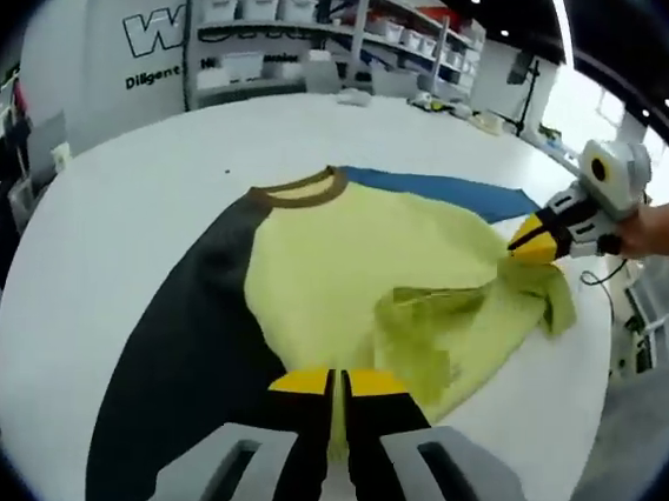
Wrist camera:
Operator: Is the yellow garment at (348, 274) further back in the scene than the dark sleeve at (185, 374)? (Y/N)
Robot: Y
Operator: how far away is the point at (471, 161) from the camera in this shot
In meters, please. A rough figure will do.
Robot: 0.53 m
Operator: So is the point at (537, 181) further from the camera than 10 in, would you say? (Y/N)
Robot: Y
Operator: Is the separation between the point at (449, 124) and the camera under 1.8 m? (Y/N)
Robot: Y
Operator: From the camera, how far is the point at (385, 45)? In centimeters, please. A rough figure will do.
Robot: 237 cm
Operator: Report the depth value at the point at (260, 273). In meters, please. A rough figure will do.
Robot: 0.19 m
